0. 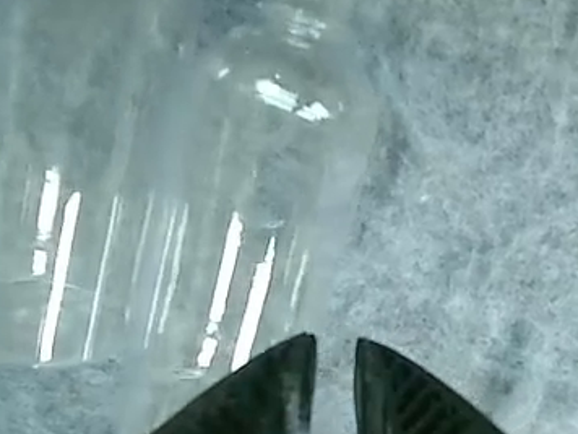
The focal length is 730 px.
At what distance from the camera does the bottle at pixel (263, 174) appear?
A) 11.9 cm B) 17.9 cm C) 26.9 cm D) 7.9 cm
B
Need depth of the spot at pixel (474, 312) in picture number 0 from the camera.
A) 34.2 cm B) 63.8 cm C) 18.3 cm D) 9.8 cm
C
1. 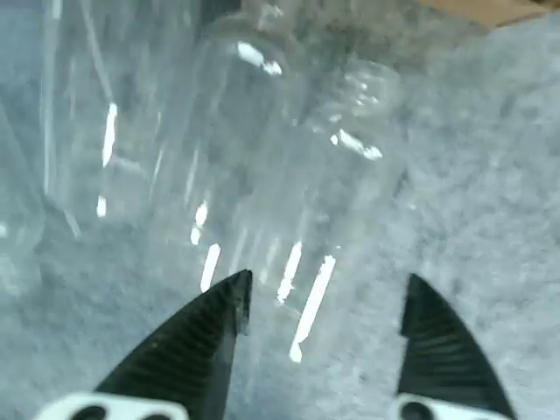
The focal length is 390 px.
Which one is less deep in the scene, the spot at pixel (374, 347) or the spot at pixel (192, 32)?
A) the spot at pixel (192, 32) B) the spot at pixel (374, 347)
A
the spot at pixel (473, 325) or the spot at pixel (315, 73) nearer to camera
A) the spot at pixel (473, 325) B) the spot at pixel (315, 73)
B
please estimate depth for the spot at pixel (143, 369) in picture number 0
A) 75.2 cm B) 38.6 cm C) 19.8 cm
C
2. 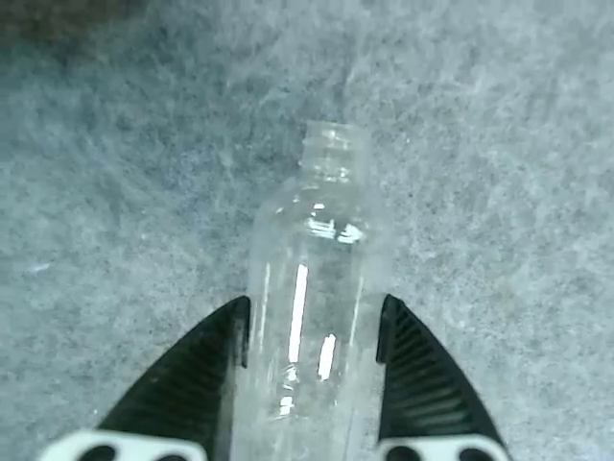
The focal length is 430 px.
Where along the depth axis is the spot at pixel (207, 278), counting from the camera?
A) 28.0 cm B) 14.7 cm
B
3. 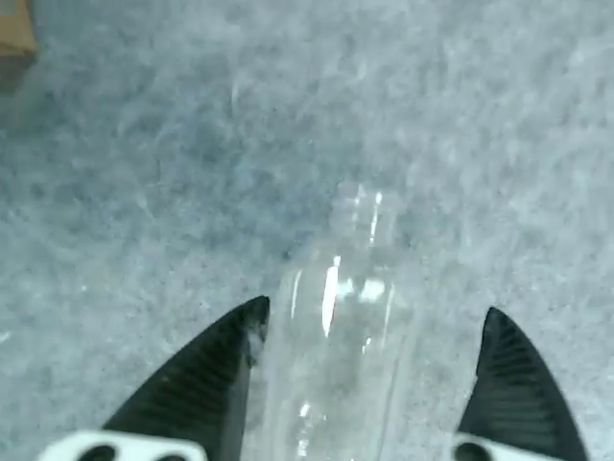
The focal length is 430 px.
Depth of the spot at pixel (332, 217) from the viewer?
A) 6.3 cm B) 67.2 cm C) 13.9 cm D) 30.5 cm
C
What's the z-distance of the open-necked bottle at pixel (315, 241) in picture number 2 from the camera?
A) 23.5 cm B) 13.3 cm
B
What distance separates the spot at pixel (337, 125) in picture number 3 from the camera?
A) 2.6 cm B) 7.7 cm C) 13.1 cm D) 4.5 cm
C
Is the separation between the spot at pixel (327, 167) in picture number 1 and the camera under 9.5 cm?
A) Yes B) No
B
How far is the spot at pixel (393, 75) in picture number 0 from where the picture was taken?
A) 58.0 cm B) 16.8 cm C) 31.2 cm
B
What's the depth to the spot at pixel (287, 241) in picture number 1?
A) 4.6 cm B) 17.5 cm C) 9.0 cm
B
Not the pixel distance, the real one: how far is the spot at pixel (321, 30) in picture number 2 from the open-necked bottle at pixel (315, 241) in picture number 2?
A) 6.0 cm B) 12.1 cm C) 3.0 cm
A
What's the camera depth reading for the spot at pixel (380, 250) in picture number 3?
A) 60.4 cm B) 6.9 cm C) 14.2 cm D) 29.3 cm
C
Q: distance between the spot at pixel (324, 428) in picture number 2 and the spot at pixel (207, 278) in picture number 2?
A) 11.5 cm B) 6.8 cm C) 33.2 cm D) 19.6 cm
B
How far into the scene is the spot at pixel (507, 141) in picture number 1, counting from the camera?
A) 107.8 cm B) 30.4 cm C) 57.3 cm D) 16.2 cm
D
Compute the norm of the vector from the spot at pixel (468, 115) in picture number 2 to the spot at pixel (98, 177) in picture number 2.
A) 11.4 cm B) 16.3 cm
A
